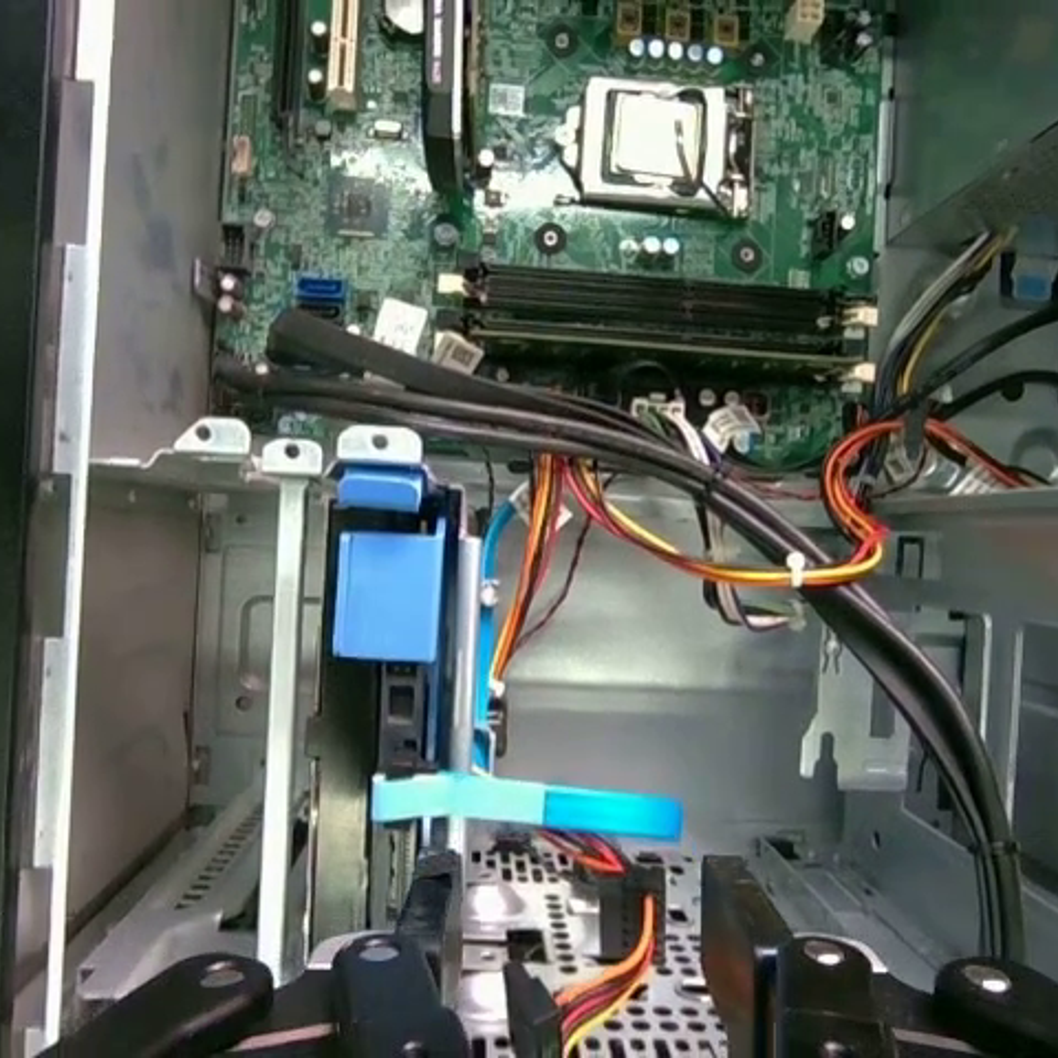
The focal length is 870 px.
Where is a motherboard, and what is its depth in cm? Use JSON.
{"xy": [600, 197], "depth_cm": 32.0}
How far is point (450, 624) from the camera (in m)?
0.193
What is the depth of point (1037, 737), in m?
0.225
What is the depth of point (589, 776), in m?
0.340
